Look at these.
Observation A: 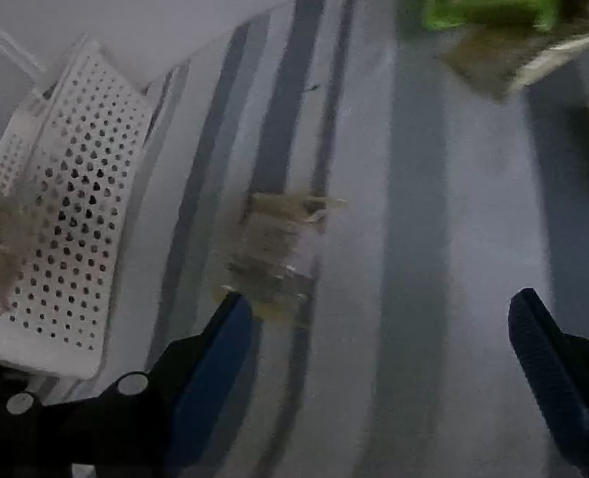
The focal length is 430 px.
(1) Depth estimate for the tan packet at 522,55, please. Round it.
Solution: 0.17 meters
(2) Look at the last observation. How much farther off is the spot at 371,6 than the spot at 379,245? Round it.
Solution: 0.08 meters
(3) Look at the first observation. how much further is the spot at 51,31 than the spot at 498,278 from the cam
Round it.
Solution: 0.20 meters
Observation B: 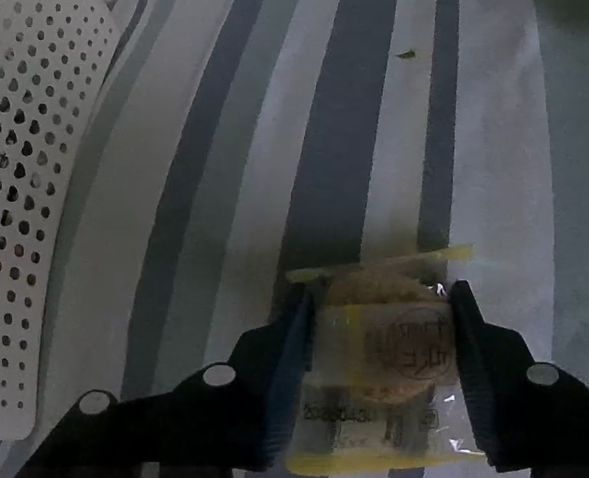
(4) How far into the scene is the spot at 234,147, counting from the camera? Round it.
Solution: 0.18 meters
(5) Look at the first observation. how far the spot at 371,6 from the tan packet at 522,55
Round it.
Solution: 0.14 meters
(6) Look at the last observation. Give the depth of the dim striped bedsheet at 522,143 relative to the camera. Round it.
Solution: 0.13 meters
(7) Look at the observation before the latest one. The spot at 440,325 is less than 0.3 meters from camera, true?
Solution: yes
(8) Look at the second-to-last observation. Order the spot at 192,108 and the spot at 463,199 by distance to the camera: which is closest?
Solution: the spot at 463,199
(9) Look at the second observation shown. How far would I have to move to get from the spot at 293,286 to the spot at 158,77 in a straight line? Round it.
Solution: 0.14 meters
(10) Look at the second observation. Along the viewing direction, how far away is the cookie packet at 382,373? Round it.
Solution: 0.10 meters
